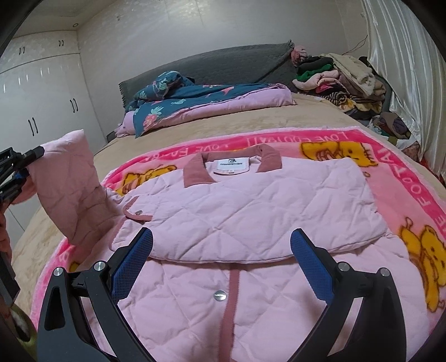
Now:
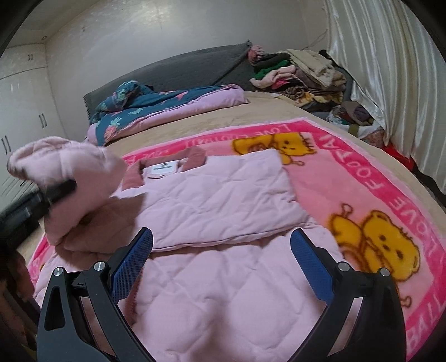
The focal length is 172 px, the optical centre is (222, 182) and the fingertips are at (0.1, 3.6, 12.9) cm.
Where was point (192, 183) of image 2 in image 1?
[284, 186]
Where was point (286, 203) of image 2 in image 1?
[374, 214]
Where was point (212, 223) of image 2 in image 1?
[319, 231]
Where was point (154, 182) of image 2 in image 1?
[231, 180]
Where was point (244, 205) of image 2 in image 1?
[344, 215]
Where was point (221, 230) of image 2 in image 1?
[330, 240]
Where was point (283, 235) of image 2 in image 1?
[373, 244]
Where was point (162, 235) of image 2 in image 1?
[266, 245]
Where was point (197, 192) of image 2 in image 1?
[295, 197]
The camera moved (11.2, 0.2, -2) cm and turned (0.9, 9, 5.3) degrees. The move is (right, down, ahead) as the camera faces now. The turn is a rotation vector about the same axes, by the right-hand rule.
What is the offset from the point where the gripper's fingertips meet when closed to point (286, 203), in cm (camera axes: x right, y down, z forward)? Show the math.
Match in image 1: (374, 214)
Lens distortion: too large to triangulate
Estimated depth ≈ 23.3 cm
Right of the camera ≈ 9.2 cm
Down from the camera ≈ 3.0 cm
Offset = (right, down, depth) - fingertips = (9.2, 3.0, 23.3) - (0.1, 3.6, 12.9) = (9.1, -0.6, 10.4) cm
Would closing now pinch that exact spot? no
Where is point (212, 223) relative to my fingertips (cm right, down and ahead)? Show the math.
Match in image 1: (319, 231)
Lens distortion: too large to triangulate
Estimated depth ≈ 22.1 cm
Right of the camera = (x - centre x) × depth / focal length = (212 - 222) × 22.1 / 172 = -1.3 cm
Down from the camera = (y - centre y) × depth / focal length = (223 - 182) × 22.1 / 172 = 5.3 cm
Offset = (right, down, depth) - fingertips = (-1.3, 5.3, 22.1) - (0.1, 3.6, 12.9) = (-1.4, 1.7, 9.2) cm
Would closing now pinch that exact spot? no
